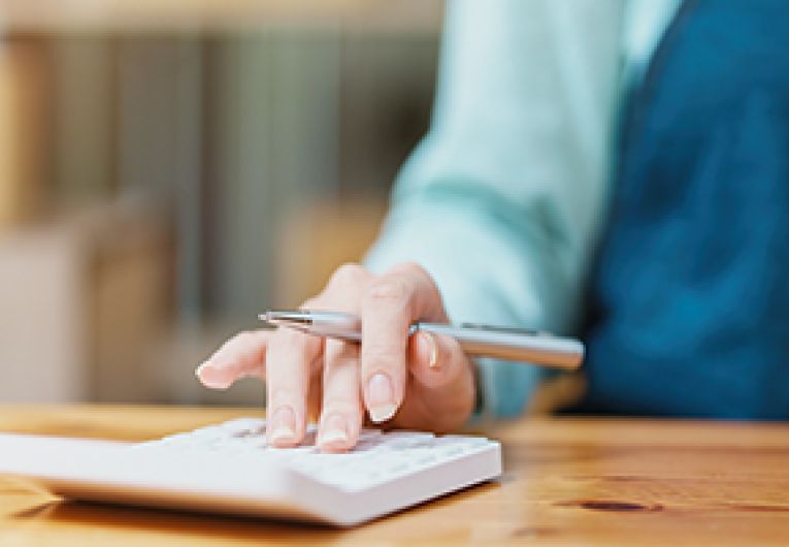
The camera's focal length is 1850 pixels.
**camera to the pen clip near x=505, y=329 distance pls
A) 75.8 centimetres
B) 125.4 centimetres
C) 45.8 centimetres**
A) 75.8 centimetres

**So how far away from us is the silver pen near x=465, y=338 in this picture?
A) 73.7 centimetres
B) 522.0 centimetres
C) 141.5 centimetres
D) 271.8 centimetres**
A) 73.7 centimetres

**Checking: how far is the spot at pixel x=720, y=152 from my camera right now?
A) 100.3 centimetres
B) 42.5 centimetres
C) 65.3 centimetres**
A) 100.3 centimetres

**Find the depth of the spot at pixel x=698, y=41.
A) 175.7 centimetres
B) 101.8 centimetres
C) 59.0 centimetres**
B) 101.8 centimetres

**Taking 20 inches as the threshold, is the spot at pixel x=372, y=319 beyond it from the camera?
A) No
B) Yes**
B) Yes

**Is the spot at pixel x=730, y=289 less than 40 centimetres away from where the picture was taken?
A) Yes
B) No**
B) No

